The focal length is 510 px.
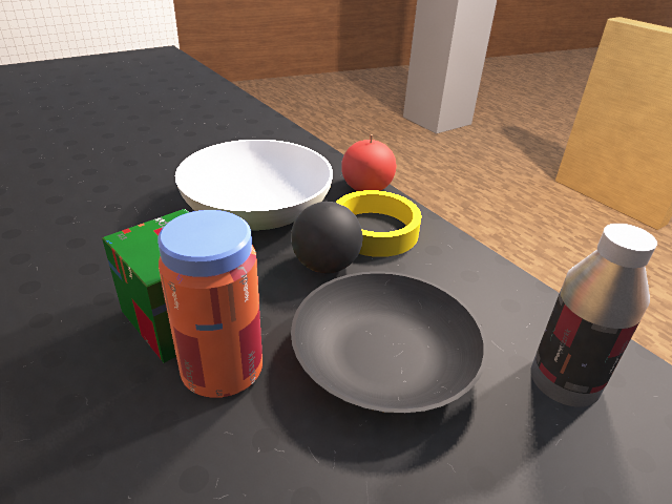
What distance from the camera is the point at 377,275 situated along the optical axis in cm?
44.7

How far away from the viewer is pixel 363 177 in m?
0.583

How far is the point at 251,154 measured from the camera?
2.024 ft

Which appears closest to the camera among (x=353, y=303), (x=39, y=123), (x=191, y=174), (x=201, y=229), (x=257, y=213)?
(x=201, y=229)

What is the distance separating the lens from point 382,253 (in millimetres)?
511

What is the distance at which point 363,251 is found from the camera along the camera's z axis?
1.678 ft

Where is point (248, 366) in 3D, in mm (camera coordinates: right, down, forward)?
(-61, 80, 357)

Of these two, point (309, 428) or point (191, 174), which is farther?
point (191, 174)

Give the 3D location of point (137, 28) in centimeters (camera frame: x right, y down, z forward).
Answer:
(-41.0, -46.0, 105.8)

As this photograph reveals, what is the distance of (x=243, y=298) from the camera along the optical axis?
321 millimetres

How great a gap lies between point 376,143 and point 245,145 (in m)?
0.156

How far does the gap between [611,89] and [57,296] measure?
189.8 centimetres

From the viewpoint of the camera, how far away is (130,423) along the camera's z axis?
34.6 centimetres

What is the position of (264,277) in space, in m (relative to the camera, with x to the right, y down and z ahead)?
(-0.067, 0.024, 0.479)

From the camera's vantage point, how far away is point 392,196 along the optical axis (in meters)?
0.564

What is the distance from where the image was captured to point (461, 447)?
1.120ft

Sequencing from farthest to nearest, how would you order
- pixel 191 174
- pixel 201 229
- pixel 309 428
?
pixel 191 174, pixel 309 428, pixel 201 229

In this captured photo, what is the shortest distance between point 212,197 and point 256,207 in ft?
0.169

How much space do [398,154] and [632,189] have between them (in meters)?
0.903

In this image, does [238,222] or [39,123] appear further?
[39,123]

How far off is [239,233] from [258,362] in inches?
4.23

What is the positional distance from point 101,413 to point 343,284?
207 millimetres

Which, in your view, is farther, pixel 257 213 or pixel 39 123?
pixel 39 123
